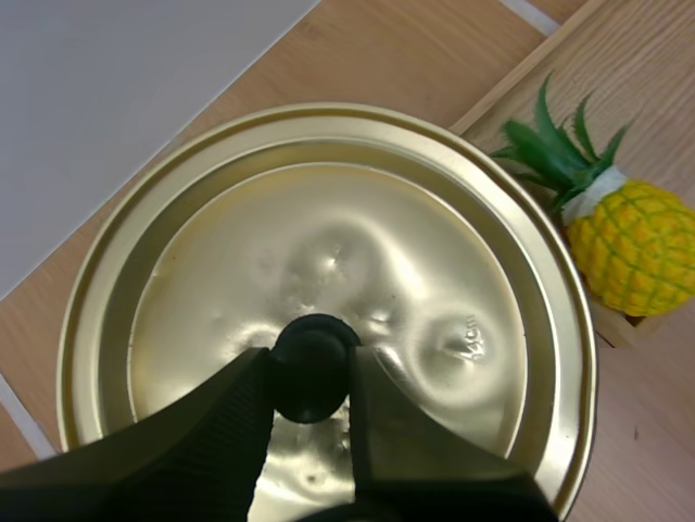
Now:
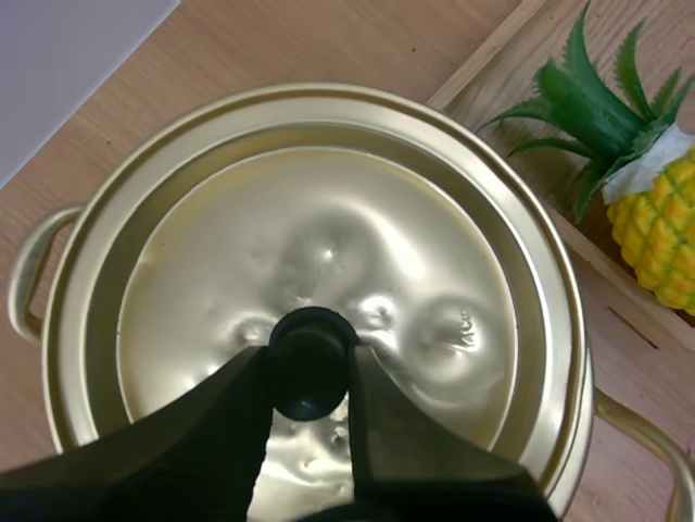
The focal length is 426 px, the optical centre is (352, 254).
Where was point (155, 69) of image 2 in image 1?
[232, 109]
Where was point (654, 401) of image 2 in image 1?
[609, 392]
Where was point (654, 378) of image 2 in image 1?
[610, 373]
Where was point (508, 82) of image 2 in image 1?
[501, 129]
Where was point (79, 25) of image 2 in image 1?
[181, 77]
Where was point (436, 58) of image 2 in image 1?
[446, 108]
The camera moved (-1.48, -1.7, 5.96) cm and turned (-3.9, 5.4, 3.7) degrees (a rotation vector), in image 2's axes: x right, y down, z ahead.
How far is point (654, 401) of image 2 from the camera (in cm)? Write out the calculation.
In image 1: (609, 392)
Lens distortion: small
Corrected for the turn = (609, 392) rotated by (3.9, -5.4, -3.7) degrees = (560, 340)
Parallax in x = 560 - 654 = -94 px
Pixels from centre = 560 - 352 = 208 px
Depth = (focal length * move right - pixels from centre * move ahead) / parallax = (426 * (-1.48) - 208 * 5.96) / (-94) = (-630.48 - 1239.68) / (-94) = -1870.16 / (-94) = 19.9 cm
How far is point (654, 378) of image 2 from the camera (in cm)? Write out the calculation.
In image 1: (610, 373)
Lens distortion: small
Corrected for the turn = (610, 373) rotated by (3.9, -5.4, -3.7) degrees = (560, 323)
Parallax in x = 560 - 654 = -94 px
Pixels from centre = 560 - 352 = 208 px
Depth = (focal length * move right - pixels from centre * move ahead) / parallax = (426 * (-1.48) - 208 * 5.96) / (-94) = (-630.48 - 1239.68) / (-94) = -1870.16 / (-94) = 19.9 cm
